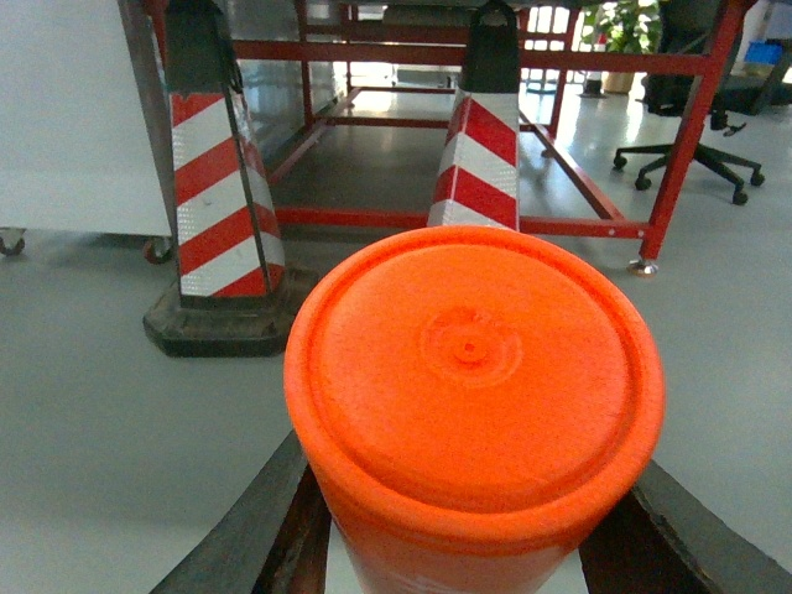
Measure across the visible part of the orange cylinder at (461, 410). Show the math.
Actual span: about 4.7 cm
Edge pixels: (288, 410), (663, 410)
Apparent span = 663 - 288 = 375 px
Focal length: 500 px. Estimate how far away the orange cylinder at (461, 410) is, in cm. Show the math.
Distance from the camera = focal length * actual span / apparent span = 500 * 4.7 / 375 = 6.3 cm
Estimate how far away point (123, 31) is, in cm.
109.0
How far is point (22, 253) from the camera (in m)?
1.47
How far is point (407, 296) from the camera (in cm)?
6.8
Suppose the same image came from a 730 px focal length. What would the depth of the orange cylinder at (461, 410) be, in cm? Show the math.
Distance from the camera = focal length * actual span / apparent span = 730 * 4.7 / 375 = 9.1 cm
